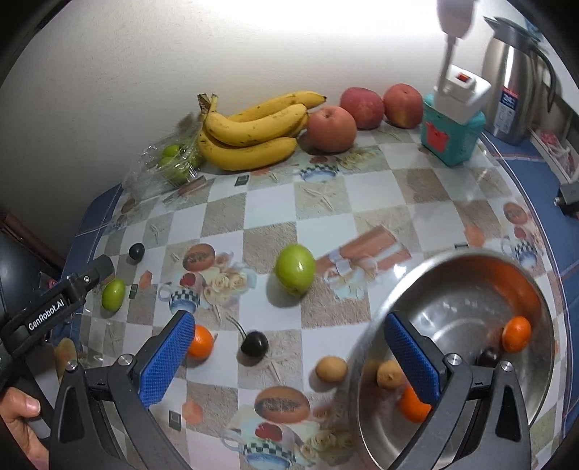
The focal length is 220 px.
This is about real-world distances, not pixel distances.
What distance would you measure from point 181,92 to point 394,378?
548 millimetres

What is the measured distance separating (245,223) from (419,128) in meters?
0.334

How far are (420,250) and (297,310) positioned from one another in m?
0.143

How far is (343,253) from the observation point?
22.8cm

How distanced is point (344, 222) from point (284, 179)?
108mm

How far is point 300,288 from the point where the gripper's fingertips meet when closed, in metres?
0.068

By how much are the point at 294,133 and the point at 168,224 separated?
25.1 cm

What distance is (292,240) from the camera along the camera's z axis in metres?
0.251

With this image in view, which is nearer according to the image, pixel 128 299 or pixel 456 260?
pixel 456 260

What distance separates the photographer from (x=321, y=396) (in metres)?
0.168

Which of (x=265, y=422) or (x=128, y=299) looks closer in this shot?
(x=265, y=422)

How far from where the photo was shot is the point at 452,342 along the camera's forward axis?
0.507 feet

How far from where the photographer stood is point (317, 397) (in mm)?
168

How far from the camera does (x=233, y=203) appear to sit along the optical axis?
0.987 feet

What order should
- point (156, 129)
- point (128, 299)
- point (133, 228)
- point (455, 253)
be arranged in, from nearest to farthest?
point (455, 253), point (128, 299), point (133, 228), point (156, 129)

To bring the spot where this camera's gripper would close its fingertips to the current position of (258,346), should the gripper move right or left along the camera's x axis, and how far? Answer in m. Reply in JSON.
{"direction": "left", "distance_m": 0.028}

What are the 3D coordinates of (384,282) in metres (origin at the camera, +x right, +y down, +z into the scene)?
(0.094, 0.034, 0.202)

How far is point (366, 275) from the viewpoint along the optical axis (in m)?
0.211

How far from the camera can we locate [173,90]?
31.9 cm

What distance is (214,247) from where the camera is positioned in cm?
27.6

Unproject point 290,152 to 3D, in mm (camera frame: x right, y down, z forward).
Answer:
(3, -142, 308)

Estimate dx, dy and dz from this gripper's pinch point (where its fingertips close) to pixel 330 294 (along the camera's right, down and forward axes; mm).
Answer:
(41, 9, 83)

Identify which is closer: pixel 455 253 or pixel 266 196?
pixel 455 253

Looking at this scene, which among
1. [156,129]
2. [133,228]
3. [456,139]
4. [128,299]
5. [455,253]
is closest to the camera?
[455,253]

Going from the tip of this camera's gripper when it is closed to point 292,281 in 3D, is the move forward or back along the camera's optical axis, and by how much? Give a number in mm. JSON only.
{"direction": "forward", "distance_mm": 66}

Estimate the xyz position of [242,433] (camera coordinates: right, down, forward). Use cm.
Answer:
(-4.6, 18.4, 16.1)

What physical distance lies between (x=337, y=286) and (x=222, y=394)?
0.166 m
